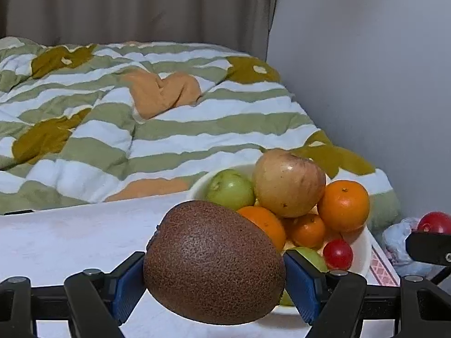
How about the brown kiwi, does it exceed 10 cm across? Yes or no?
No
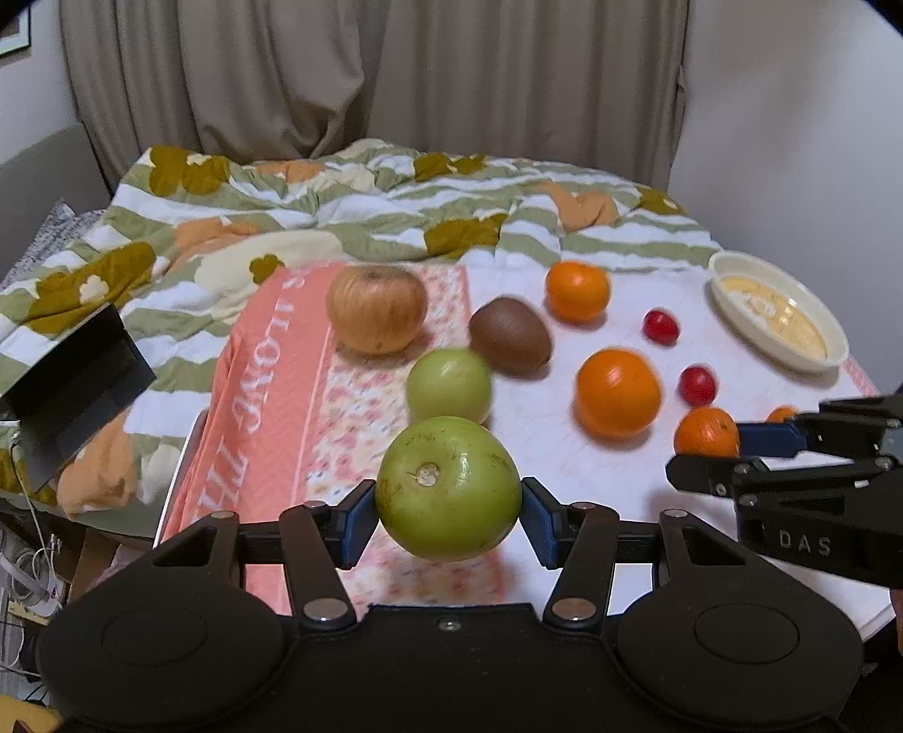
How about the green apple at 446,482, does it exceed 11 cm across? Yes or no?
No
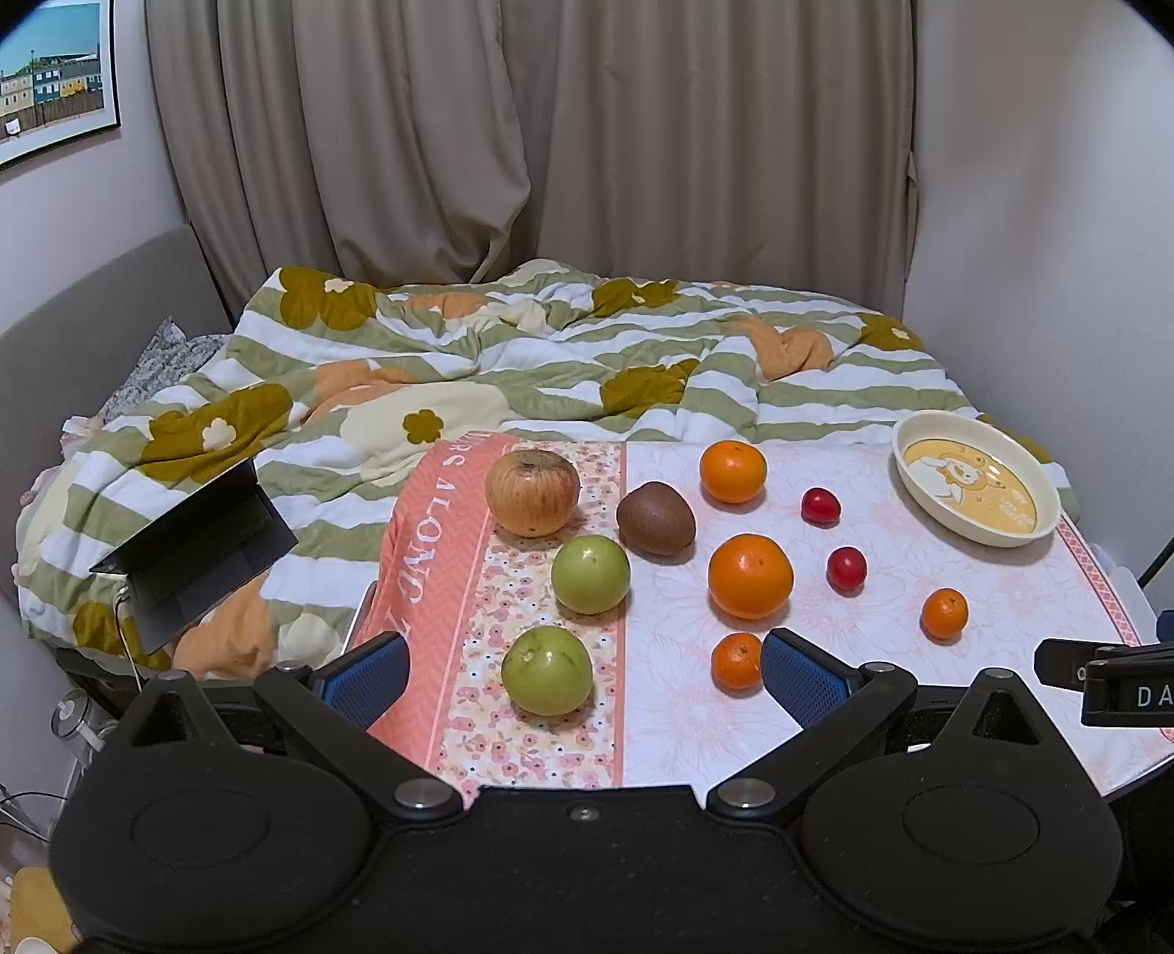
How about the kiwi, does it exceed 4 cm across? Yes or no?
Yes
